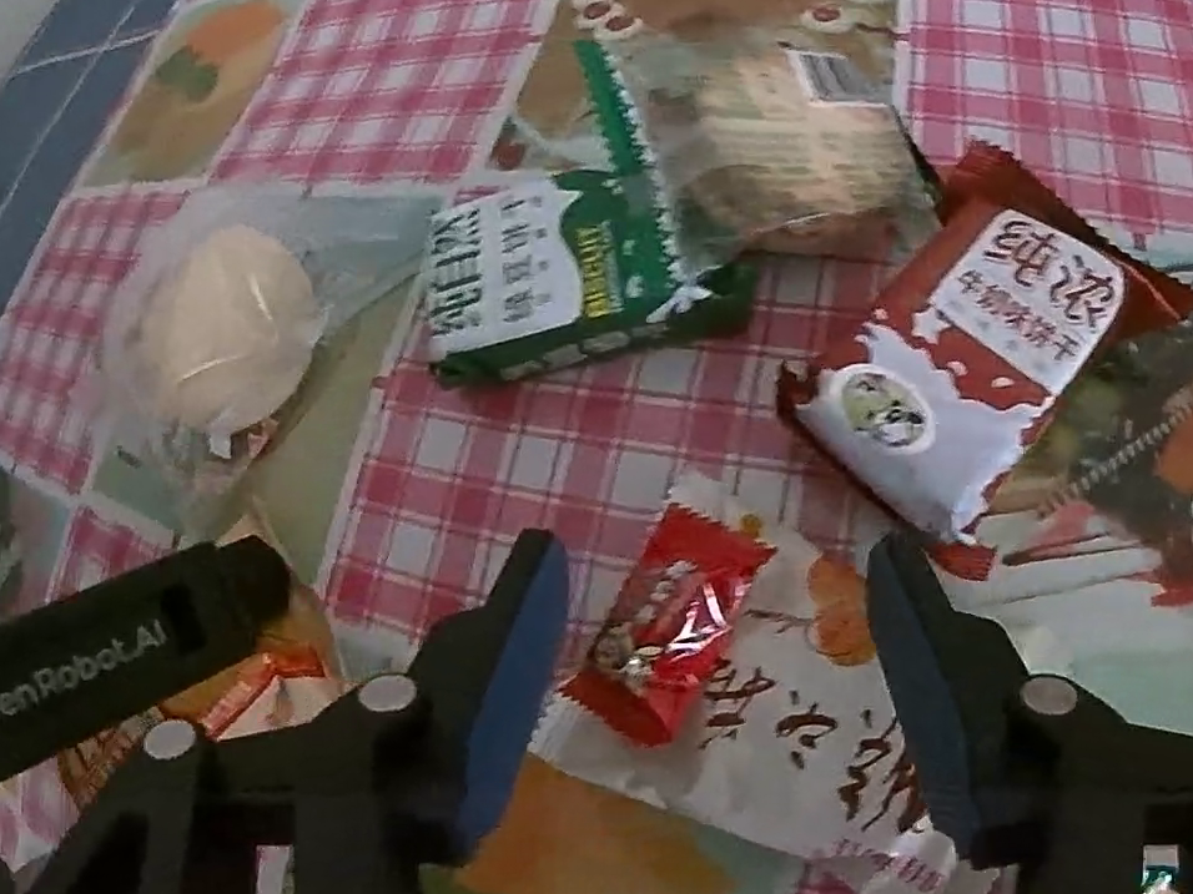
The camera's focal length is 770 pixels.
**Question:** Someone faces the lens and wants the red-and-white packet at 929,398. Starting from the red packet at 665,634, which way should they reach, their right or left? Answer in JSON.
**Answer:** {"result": "left"}

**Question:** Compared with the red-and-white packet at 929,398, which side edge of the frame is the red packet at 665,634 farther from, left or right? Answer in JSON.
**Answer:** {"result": "right"}

